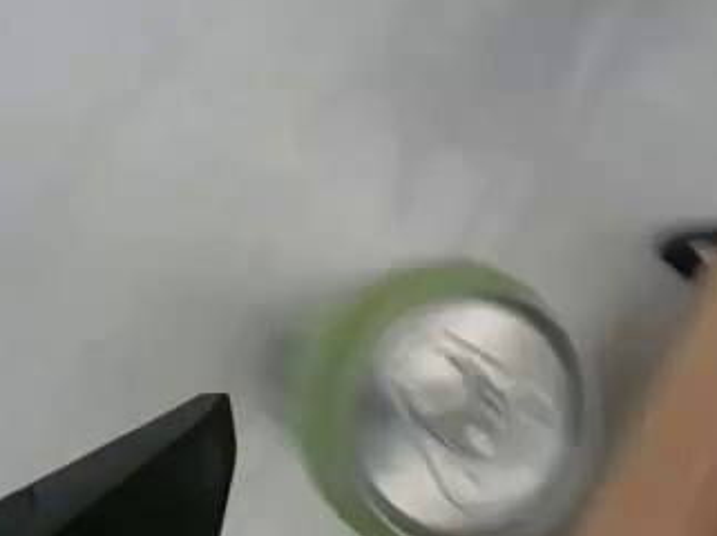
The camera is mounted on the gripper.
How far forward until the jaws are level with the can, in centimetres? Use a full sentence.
Looking down the gripper's axis, the fingertips are behind the can by 4.0 centimeters.
